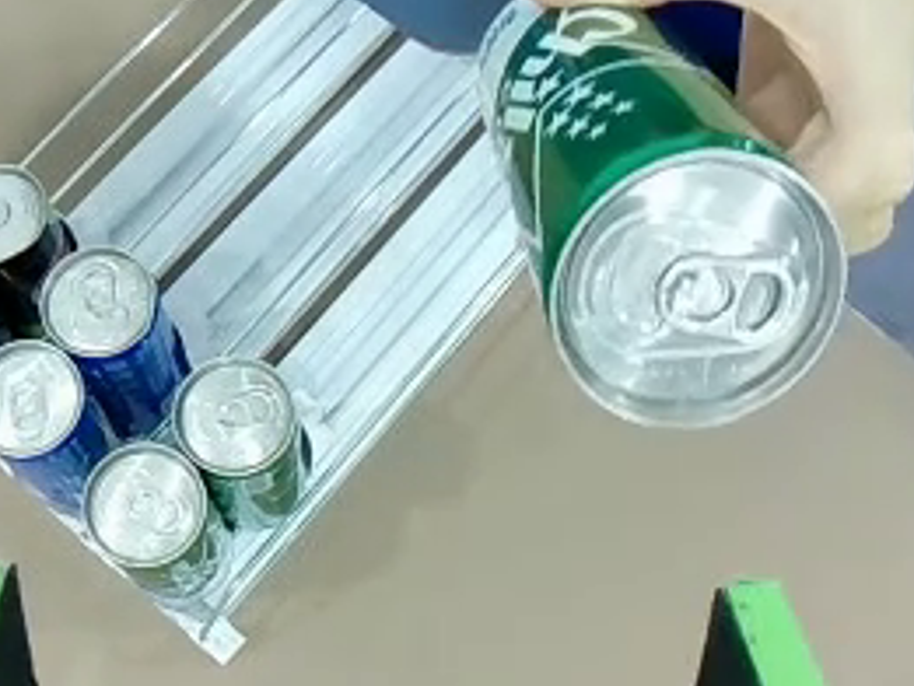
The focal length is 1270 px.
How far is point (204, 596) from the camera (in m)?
0.612
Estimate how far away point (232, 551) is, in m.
0.618
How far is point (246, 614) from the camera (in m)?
0.626
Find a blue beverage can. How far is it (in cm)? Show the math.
Position in the image: (110, 327)
Endpoints: (78, 365), (162, 308)
Apparent span = √((162 − 78)² + (365 − 308)²) = 102 px
True span ≈ 4.4 cm
Depth = focal length × true span ÷ apparent span = 1270 × 4.4 ÷ 102 = 54.8 cm
